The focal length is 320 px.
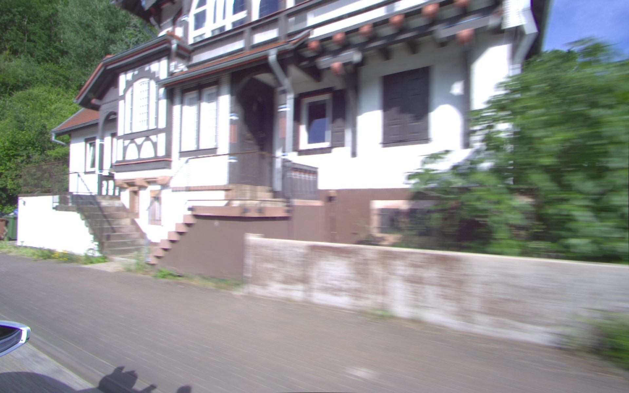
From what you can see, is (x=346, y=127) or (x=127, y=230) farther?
(x=127, y=230)

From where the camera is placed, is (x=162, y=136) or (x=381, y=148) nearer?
(x=381, y=148)

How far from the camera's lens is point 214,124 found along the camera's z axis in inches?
309

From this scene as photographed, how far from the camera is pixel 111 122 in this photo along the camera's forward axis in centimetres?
1264

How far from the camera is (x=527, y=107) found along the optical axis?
3.82 meters

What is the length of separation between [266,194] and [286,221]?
1.60 m

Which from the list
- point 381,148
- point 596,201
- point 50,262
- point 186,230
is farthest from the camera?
point 50,262

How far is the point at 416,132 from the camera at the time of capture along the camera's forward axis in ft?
22.2

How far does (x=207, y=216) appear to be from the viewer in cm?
632

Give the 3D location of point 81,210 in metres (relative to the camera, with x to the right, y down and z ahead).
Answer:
(-6.46, 0.20, 8.90)

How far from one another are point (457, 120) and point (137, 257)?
7390 millimetres

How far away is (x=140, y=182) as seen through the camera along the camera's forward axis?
902cm

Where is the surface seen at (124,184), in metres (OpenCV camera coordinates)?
(-5.64, -0.52, 9.54)

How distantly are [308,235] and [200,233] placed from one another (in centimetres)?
234

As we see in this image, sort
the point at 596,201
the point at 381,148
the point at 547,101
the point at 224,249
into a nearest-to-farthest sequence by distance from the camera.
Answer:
the point at 547,101, the point at 596,201, the point at 224,249, the point at 381,148

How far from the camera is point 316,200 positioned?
7818 mm

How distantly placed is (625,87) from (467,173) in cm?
241

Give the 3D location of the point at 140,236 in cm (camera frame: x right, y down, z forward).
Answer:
(-503, 95, 929)

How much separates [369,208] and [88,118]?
45.3 feet

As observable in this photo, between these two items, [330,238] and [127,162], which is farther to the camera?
[127,162]

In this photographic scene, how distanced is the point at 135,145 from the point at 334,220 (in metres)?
6.09

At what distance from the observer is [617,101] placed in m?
3.40

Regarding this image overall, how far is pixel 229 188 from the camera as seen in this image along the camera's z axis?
7.38 metres
